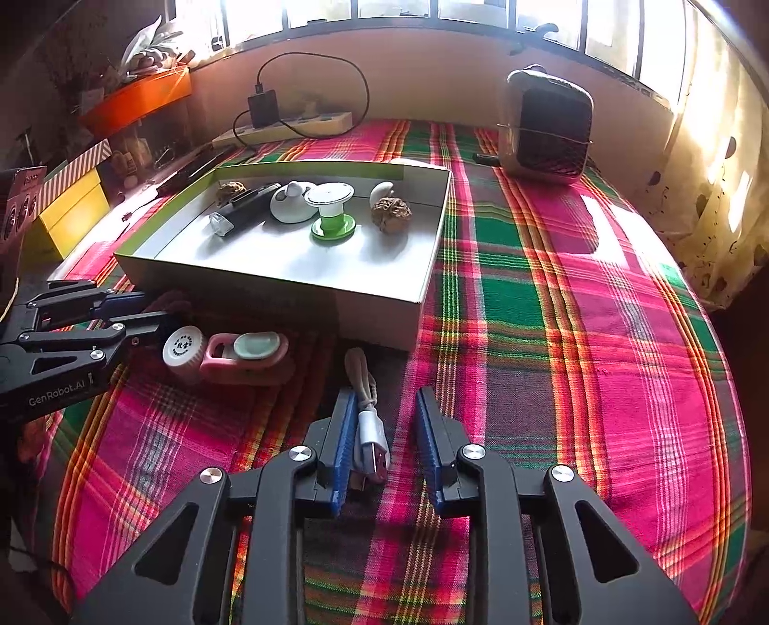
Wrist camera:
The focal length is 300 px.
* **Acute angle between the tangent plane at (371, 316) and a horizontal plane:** 88 deg
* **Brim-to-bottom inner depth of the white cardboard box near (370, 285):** 3.5 centimetres
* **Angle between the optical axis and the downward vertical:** 41 deg
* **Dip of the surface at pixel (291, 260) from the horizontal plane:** 1 deg
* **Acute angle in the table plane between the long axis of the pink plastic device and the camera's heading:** 89 deg
